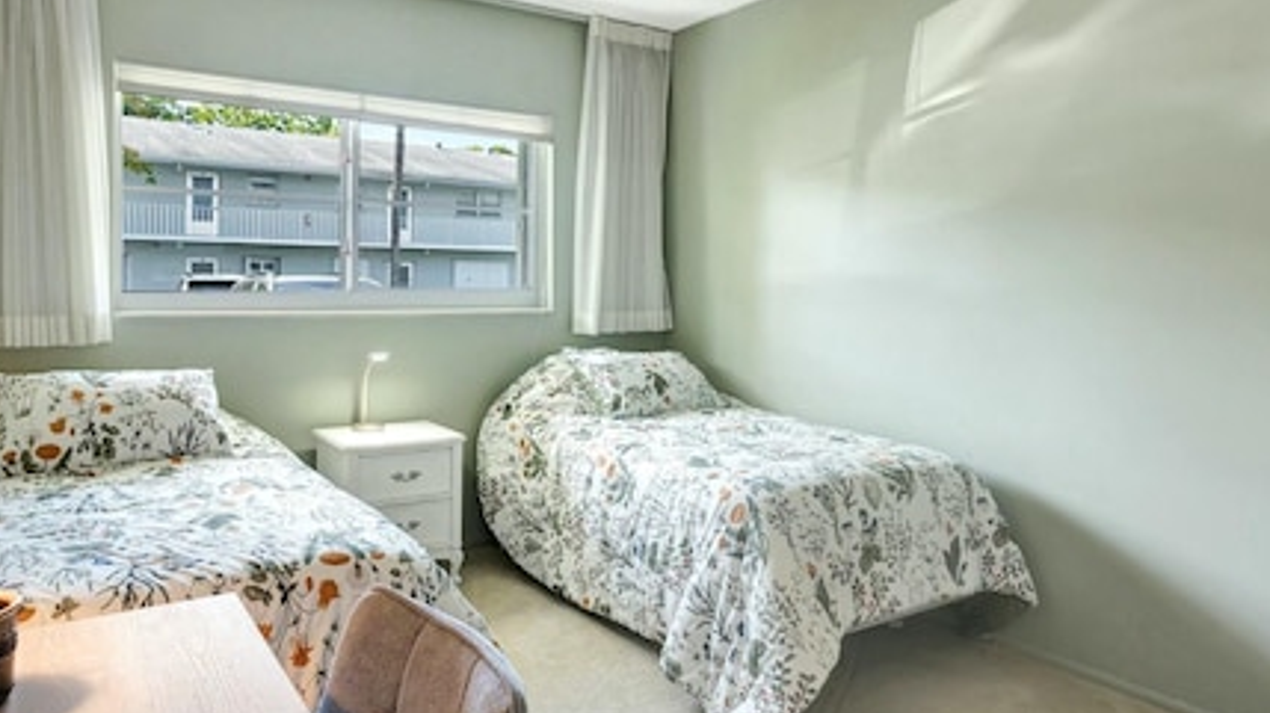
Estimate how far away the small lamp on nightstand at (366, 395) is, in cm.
373.2
